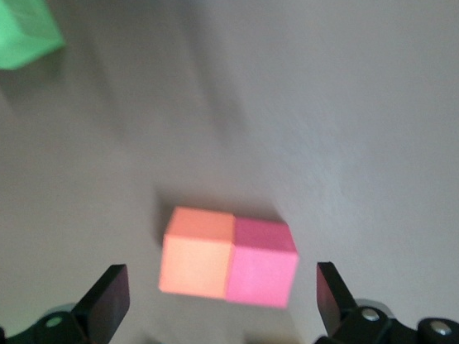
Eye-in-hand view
Q: If a robot asked for the rightmost of the orange block at 196,252 and the green block at 12,16 picked the orange block at 196,252, did it make a mistake?
A) no
B) yes
A: A)
Q: Were the photo reflected across its horizontal midline, where would the green block at 12,16 end up, left or right?
A) left
B) right
A: A)
